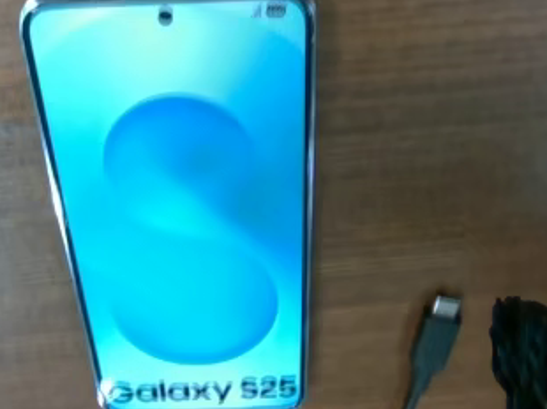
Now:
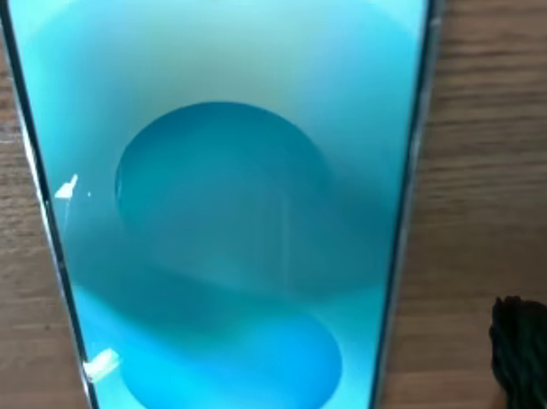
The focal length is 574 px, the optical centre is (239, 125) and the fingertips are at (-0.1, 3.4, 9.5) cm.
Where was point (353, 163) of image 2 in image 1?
[269, 138]
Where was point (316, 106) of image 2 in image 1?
[240, 98]
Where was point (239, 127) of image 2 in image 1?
[188, 114]
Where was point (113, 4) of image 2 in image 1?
[100, 33]
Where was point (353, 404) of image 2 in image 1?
[289, 334]
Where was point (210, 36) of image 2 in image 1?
[165, 52]
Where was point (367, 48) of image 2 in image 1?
[270, 58]
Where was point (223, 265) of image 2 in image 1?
[183, 218]
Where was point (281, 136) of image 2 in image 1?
[217, 119]
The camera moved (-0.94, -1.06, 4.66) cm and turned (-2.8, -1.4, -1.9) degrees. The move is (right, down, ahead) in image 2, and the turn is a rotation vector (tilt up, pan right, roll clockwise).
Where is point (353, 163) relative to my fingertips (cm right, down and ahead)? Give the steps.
Match in image 1: (269, 138)
Lens distortion: small
With the camera's turn undone = (269, 138) rotated by (2.8, 1.4, 1.9) degrees = (283, 111)
Disparity in x = 283 - 353 = -70 px
Pixels from centre = 283 - 239 = 44 px
Depth = (focal length * move right - pixels from centre * move ahead) / disparity = (574 * (-0.94) - 44 * 4.66) / (-70) = (-539.56 - 205.04) / (-70) = -744.6 / (-70) = 10.6 cm
Right of the camera = (x - centre x) * depth / focal length = (353 - 239) * 10.6 / 574 = 2.1 cm
Down from the camera = (y - centre y) * depth / focal length = (163 - 125) * 10.6 / 574 = 0.7 cm
From the fingertips = (right, down, depth) - fingertips = (2.1, 0.7, 10.6) - (-0.1, 3.4, 9.5) = (2.2, -2.7, 1.1) cm
Between the fingers? no
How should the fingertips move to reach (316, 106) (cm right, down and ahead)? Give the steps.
Match in image 1: (240, 98)
Lens distortion: small
With the camera's turn undone = (240, 98) rotated by (2.8, 1.4, 1.9) degrees = (255, 70)
Disparity in x = 255 - 316 = -61 px
Pixels from centre = 255 - 239 = 16 px
Depth = (focal length * move right - pixels from centre * move ahead) / disparity = (574 * (-0.94) - 16 * 4.66) / (-61) = (-539.56 - 74.56) / (-61) = -614.12 / (-61) = 10.1 cm
Right of the camera = (x - centre x) * depth / focal length = (316 - 239) * 10.1 / 574 = 1.4 cm
Down from the camera = (y - centre y) * depth / focal length = (106 - 125) * 10.1 / 574 = -0.3 cm
From the fingertips = (right, down, depth) - fingertips = (1.4, -0.3, 10.1) - (-0.1, 3.4, 9.5) = (1.5, -3.7, 0.6) cm
Between the fingers? no
